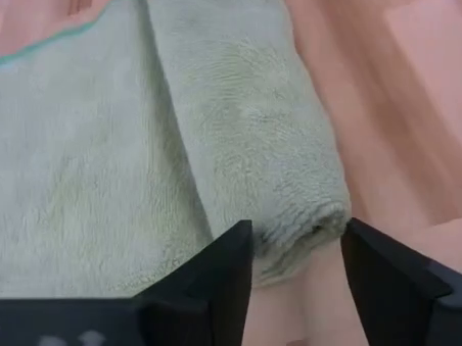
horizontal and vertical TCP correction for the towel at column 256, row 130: left by 1 inch; up by 1 inch
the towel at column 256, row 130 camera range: 5 inches
